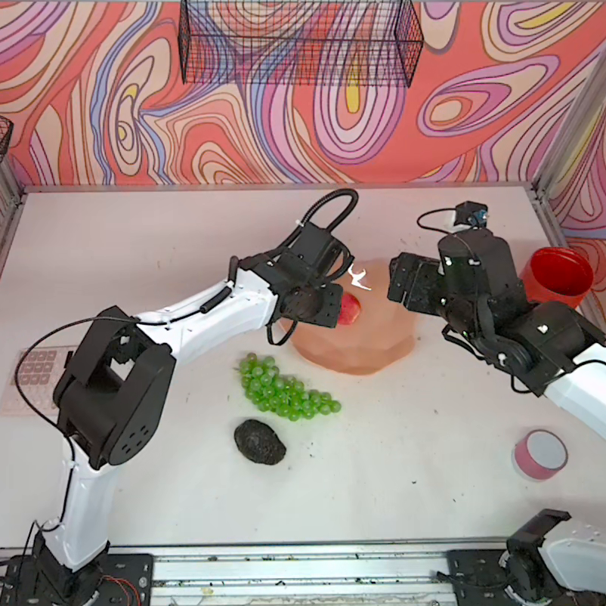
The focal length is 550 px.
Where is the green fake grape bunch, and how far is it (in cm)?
(264, 384), 87.8 cm
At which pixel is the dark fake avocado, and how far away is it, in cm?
(254, 437), 82.8 cm
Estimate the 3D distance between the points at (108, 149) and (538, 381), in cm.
95.4
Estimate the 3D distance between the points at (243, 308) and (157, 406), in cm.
14.5
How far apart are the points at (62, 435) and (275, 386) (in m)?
0.408
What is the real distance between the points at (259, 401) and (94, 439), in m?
0.402
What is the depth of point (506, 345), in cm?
53.3
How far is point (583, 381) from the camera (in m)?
0.488
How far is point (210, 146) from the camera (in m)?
1.203
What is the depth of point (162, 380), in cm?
51.1
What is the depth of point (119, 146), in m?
1.191
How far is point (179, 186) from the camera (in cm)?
127.2
